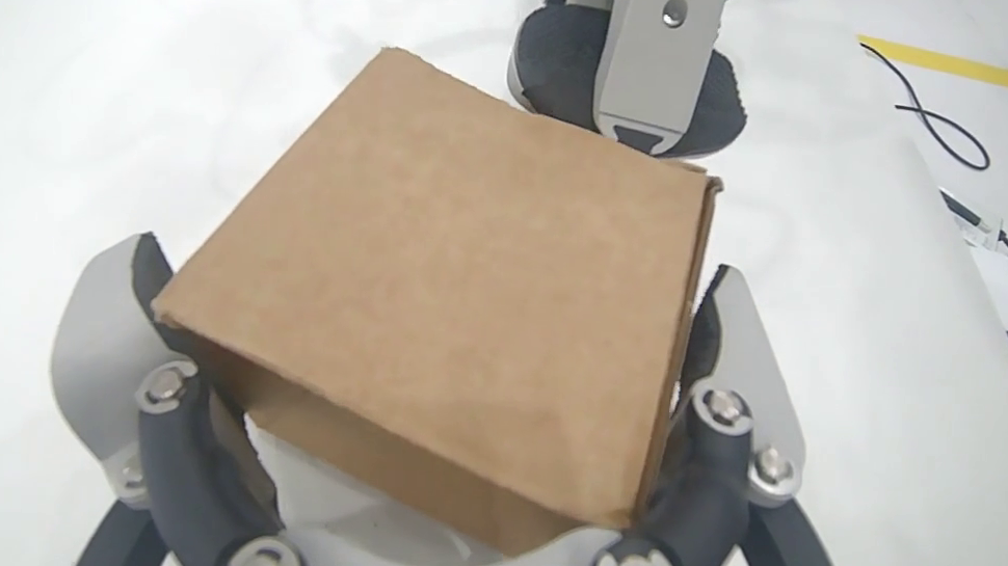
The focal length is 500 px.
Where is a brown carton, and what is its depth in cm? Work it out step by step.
Position in the image: (451, 296)
Edges: (252, 190), (670, 395)
Apparent span = √((670 − 252)² + (395 − 190)²) = 466 px
True span ≈ 8.1 cm
Depth = focal length × true span ÷ apparent span = 500 × 8.1 ÷ 466 = 8.7 cm
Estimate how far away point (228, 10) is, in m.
0.249
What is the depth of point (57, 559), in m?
0.118
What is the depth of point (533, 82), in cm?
12.0
